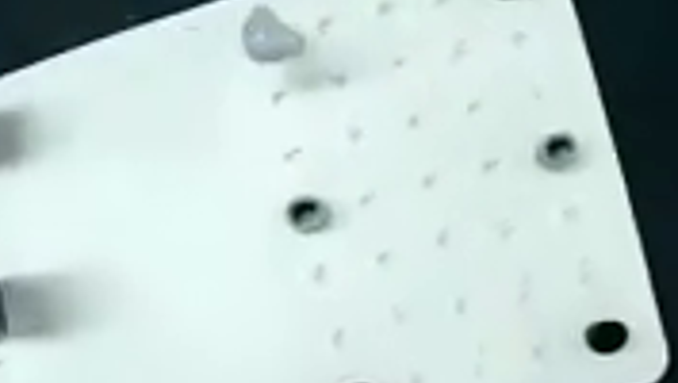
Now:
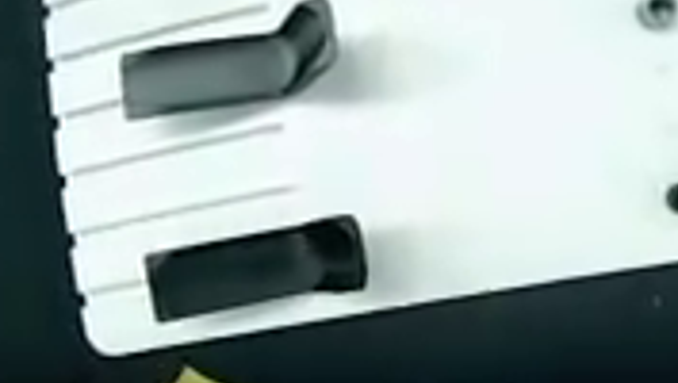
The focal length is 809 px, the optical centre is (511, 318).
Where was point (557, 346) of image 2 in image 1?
out of view
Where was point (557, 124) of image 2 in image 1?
[223, 342]
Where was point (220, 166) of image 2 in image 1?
out of view
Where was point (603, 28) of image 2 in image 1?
[256, 239]
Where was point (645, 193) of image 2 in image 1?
out of view
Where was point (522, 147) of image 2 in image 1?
[194, 368]
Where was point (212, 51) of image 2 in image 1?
out of view
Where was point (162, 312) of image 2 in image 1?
out of view
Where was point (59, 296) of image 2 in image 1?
out of view
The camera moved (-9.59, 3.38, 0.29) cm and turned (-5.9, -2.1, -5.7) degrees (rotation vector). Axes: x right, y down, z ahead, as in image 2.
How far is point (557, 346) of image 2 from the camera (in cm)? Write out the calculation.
Match in image 1: out of view, so can't triangulate
Depth: about 26.3 cm
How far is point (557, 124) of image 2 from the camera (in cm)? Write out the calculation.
Match in image 1: (223, 342)
Lens distortion: too large to triangulate
Depth: about 24.5 cm
